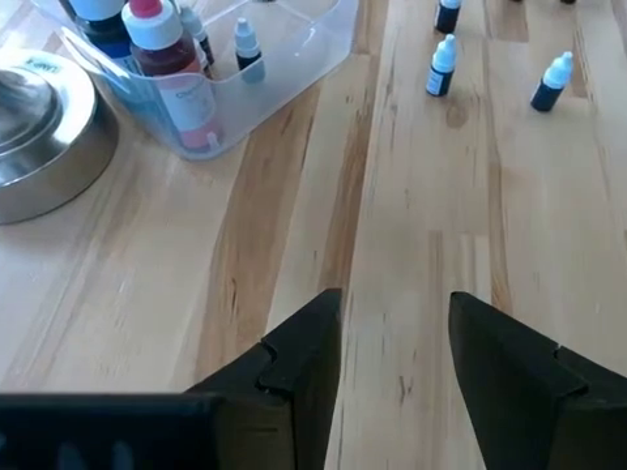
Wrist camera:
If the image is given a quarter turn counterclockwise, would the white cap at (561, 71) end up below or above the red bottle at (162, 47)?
above
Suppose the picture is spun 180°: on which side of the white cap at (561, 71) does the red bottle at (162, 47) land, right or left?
right
